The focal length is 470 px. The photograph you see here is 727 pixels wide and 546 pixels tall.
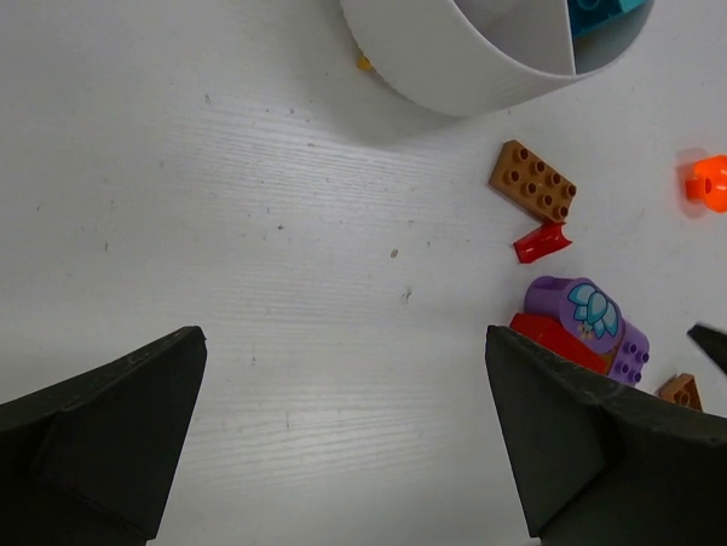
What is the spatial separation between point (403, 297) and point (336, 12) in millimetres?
165

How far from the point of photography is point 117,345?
22.5 centimetres

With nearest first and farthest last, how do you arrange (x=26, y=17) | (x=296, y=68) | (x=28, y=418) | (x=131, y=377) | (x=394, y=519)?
(x=28, y=418) < (x=131, y=377) < (x=26, y=17) < (x=296, y=68) < (x=394, y=519)

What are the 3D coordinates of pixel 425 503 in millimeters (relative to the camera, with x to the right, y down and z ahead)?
(40, 149, 302)

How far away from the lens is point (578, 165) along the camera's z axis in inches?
13.56

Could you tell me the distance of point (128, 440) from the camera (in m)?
0.10

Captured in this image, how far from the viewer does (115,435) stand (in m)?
0.10

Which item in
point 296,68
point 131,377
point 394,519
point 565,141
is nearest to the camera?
point 131,377

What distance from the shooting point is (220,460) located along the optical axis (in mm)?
247

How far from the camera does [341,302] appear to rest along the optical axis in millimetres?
272

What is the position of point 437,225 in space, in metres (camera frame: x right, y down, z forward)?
(0.046, -0.029, 0.297)

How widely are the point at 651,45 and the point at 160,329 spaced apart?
0.41 metres

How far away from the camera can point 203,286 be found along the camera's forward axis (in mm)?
240

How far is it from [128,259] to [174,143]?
0.200 feet

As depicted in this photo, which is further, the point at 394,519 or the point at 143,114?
the point at 394,519

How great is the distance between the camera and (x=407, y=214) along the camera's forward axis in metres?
0.29

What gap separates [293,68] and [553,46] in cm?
13.0

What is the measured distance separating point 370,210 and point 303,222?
0.04m

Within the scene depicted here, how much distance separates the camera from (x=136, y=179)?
0.23 m

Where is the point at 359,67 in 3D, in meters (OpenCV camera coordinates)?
(-0.002, -0.116, 0.269)

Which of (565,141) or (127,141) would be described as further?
(565,141)

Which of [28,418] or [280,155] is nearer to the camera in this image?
[28,418]

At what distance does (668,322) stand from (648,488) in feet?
1.29
